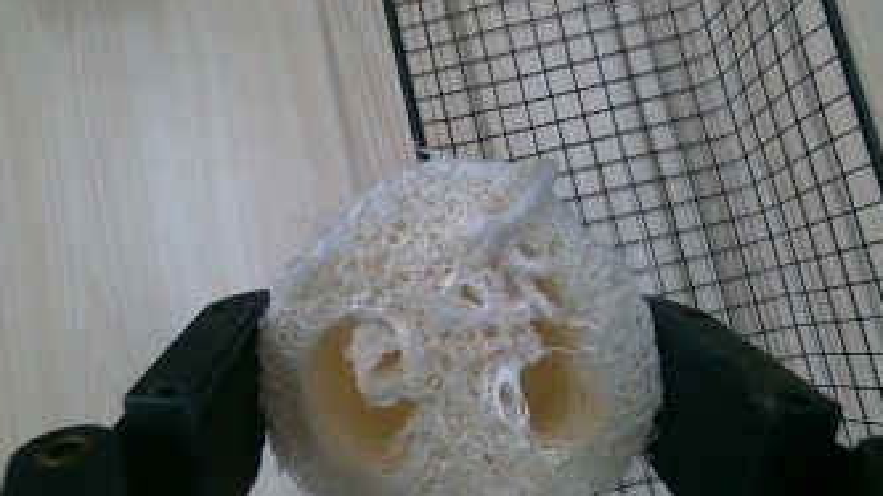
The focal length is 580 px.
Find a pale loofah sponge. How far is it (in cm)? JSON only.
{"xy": [460, 385], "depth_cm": 7.2}
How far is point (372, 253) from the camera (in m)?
0.070
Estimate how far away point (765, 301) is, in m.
0.257
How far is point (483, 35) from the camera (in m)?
0.283
